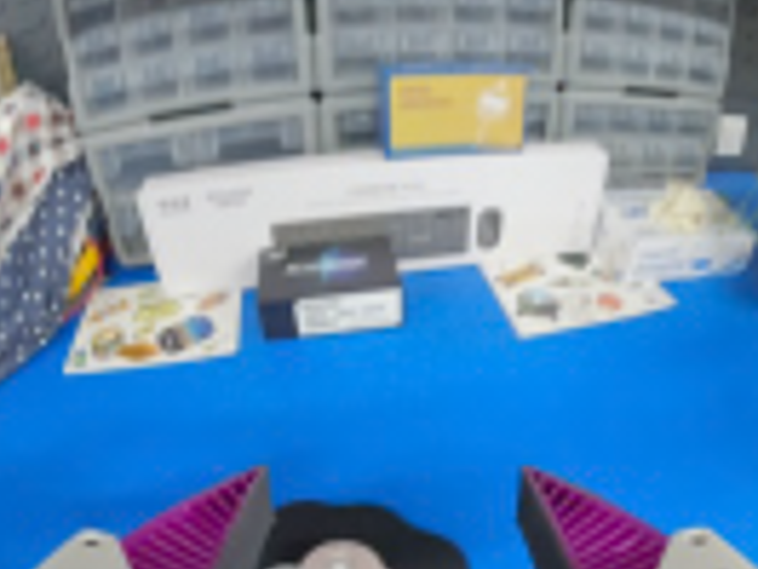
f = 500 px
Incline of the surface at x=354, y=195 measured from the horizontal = 86 degrees
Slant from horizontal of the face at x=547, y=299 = 0 degrees
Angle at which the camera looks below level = 37 degrees
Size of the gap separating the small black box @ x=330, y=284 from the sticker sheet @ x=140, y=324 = 0.035 m
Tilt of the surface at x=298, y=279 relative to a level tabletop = 4 degrees
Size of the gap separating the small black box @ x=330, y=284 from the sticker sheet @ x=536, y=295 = 0.114 m
